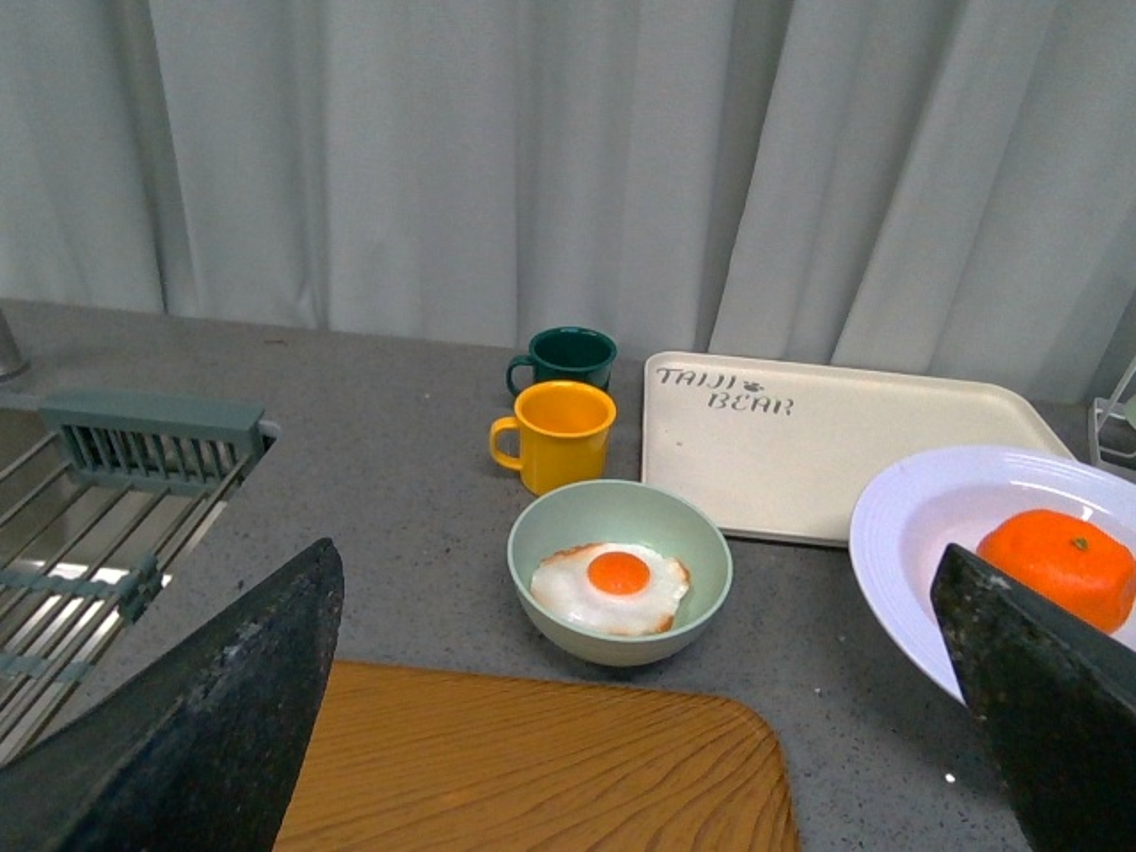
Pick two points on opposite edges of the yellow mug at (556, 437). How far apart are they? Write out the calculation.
True size ≈ 8.8 cm
Endpoints: (493, 423), (606, 448)
Size in pixels = √((606 − 493)² + (448 − 423)²) = 116 px
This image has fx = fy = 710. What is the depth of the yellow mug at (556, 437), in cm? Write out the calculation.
Distance = focal length × true size / size in pixels = 710 × 8.8 / 116 = 53.9 cm
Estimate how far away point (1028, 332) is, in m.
0.687
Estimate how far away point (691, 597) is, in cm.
44.4
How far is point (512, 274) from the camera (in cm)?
72.0
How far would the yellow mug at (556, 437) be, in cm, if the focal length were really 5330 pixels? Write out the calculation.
Distance = focal length × true size / size in pixels = 5330 × 8.8 / 116 = 404.3 cm
